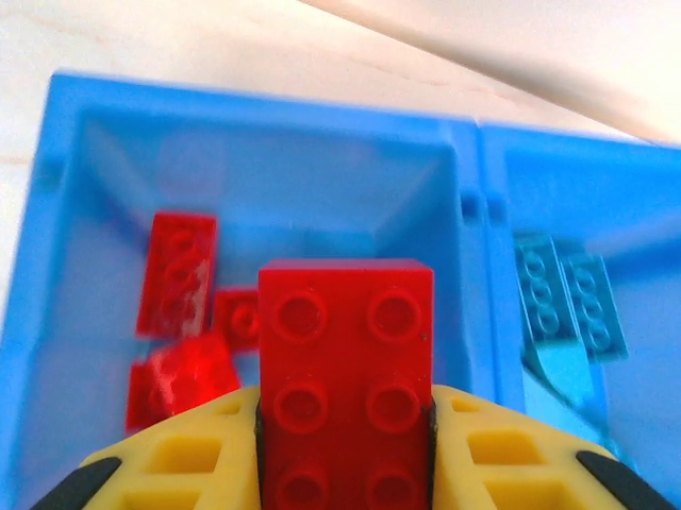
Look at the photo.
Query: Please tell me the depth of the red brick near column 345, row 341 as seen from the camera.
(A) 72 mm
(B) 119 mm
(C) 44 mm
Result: A
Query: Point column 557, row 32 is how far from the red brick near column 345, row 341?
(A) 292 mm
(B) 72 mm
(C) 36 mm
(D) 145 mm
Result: A
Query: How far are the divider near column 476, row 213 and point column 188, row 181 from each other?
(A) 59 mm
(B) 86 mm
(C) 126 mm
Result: C
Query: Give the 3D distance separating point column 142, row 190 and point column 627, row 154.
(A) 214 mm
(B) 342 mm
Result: A
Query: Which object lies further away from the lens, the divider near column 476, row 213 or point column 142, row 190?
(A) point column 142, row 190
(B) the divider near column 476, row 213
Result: A
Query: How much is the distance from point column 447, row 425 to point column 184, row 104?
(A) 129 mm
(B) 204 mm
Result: A
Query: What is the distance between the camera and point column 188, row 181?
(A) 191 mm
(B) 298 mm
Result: A
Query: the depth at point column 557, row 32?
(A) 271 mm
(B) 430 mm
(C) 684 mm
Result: A
